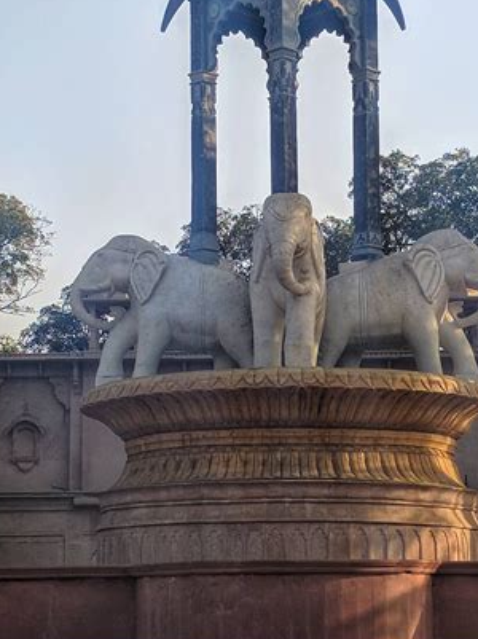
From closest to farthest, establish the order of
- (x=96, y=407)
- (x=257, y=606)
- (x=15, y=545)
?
(x=257, y=606), (x=96, y=407), (x=15, y=545)

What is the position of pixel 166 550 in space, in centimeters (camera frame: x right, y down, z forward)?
(-56, 178, 1273)

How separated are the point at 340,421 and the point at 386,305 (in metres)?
1.73

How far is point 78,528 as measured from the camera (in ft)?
93.5

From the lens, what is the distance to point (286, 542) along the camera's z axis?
40.8ft

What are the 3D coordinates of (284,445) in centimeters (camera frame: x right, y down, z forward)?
(35, 98, 1281)

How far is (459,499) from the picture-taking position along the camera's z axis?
1334 cm

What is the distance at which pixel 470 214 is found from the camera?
4096 cm

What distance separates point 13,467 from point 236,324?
15.2 metres

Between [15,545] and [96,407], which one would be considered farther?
[15,545]

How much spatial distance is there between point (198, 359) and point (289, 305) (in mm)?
12995

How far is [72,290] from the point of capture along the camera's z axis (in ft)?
50.1

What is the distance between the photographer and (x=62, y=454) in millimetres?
28823

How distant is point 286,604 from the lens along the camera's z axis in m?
11.5

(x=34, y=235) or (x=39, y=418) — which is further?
(x=34, y=235)

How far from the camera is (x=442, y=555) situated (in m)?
12.9

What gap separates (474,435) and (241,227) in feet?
42.6

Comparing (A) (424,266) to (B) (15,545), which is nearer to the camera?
(A) (424,266)

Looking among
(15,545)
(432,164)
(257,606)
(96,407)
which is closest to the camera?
(257,606)

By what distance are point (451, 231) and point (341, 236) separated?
2411 centimetres

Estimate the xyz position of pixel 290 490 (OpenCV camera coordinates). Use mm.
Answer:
(395, 1301, 12552)

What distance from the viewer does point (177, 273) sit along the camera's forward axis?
14.6 m

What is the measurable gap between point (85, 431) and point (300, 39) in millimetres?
12479
